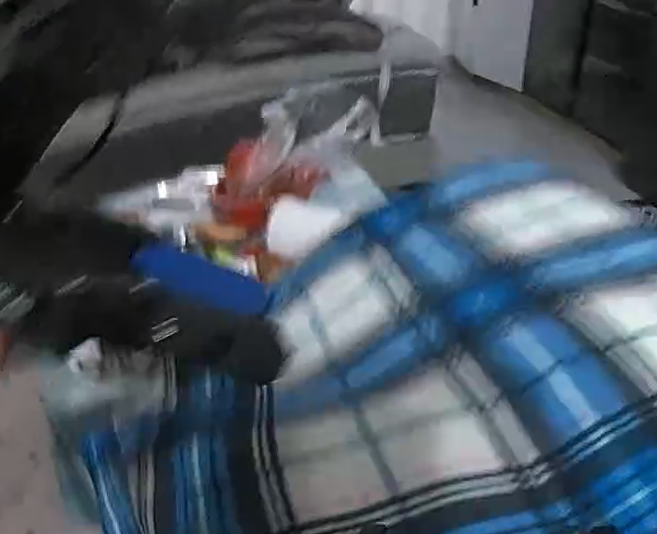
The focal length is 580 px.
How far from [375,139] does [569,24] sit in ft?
3.423

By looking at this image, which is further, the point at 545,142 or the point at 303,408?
the point at 545,142

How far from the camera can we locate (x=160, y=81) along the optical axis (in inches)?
45.65

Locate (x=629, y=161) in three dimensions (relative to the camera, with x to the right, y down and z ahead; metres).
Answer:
(0.930, -0.376, 1.656)

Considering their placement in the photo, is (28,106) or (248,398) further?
(248,398)

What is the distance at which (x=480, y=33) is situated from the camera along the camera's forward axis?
2358mm

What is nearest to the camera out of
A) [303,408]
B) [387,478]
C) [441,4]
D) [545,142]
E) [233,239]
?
[387,478]

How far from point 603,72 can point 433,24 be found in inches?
40.88

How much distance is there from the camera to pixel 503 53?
2.237 metres

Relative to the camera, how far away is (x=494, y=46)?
7.529 ft

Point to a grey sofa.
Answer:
(263,82)

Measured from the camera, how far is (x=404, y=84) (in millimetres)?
1259

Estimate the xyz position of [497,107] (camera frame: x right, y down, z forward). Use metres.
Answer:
(0.652, -0.676, 2.249)

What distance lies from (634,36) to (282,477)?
188.0 centimetres

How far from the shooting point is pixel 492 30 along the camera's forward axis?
2.269 metres

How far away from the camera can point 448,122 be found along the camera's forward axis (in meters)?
2.104

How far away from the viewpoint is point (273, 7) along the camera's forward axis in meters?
1.353
